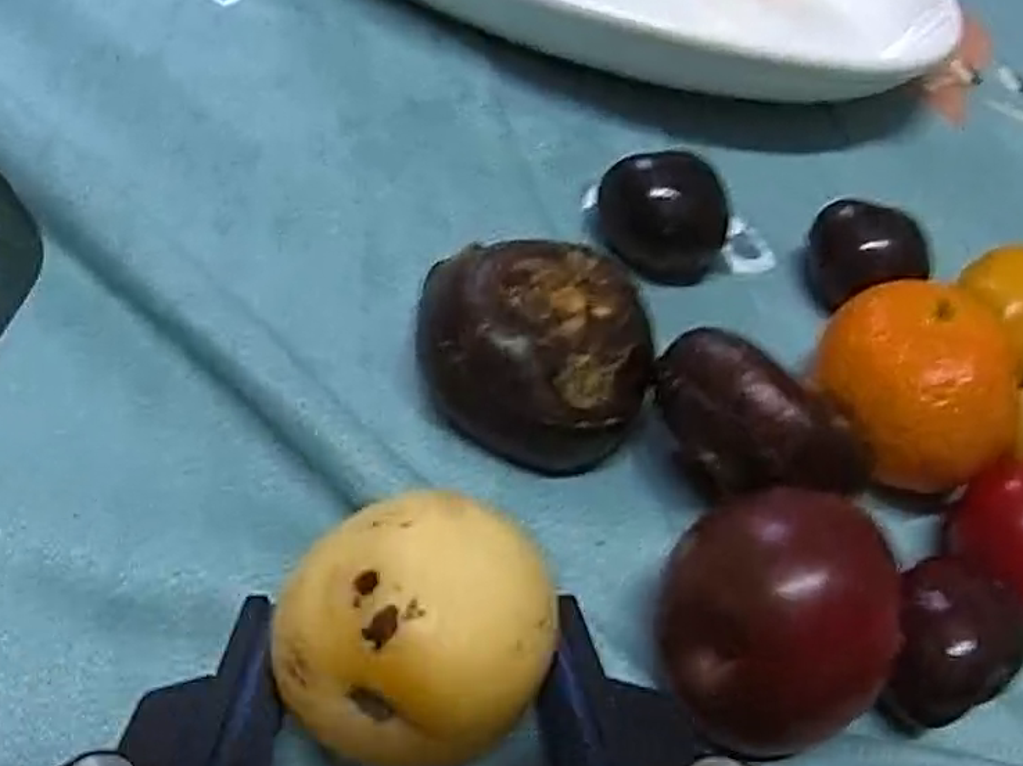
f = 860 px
From the camera's view, which side of the small yellow fruit at x=417, y=624 faces away from the small red fruit at x=1018, y=524, left or right, so a sideways reach there won't hit the small red fruit at x=1018, y=524? -> left
If the small red fruit at x=1018, y=524 and the small yellow fruit at x=417, y=624 were packed into a tray keeping their left-to-right order from the photo, which end would the small red fruit at x=1018, y=524 go in, left or right? -> right
Which half of the frame is the better place to drop a tool that must not touch the part of the white plate at x=849, y=11, right or left? -> left
If I poke the white plate at x=849, y=11 on its right side, will it slide toward the centre of the photo? -> yes
